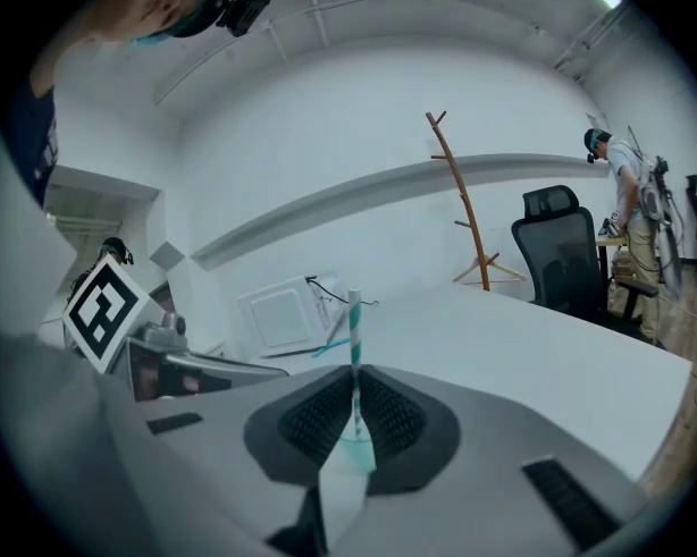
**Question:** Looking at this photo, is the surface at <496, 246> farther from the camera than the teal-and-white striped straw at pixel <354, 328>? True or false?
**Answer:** true

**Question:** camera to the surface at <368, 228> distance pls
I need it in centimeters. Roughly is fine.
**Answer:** 105 centimeters

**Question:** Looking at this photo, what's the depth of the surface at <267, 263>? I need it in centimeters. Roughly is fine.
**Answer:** 116 centimeters

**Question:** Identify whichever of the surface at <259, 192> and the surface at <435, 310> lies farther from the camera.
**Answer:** the surface at <259, 192>

